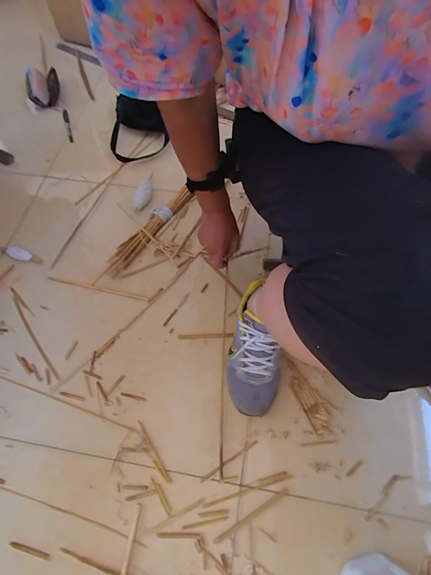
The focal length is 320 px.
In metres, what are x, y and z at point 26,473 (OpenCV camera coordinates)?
(-0.306, 0.301, 0.520)

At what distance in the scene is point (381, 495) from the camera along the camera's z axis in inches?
19.82

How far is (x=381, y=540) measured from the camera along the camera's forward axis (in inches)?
19.01

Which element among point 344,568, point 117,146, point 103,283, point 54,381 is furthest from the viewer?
point 117,146

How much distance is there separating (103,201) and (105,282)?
238 mm

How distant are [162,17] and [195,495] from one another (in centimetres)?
59.3

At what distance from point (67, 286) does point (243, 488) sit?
52.1 cm

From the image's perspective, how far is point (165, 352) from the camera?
617 millimetres

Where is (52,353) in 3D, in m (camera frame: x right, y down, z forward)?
(-0.313, 0.126, 0.617)

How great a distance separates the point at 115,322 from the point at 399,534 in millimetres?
586

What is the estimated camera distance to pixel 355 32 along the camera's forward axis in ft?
0.67

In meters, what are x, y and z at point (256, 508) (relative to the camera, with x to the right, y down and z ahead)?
(0.063, 0.342, 0.499)

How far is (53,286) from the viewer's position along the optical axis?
69.1 cm

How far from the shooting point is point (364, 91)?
0.23 metres

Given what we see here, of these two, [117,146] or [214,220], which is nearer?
[214,220]

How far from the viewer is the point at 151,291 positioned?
26.37 inches

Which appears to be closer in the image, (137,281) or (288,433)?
(288,433)

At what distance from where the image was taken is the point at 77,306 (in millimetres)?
673

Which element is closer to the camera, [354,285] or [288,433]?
[354,285]

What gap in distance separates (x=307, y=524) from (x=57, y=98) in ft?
3.96

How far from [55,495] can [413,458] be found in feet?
1.90

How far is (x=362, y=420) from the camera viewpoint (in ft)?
1.79

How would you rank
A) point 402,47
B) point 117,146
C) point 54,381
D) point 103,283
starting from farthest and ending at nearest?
point 117,146, point 103,283, point 54,381, point 402,47
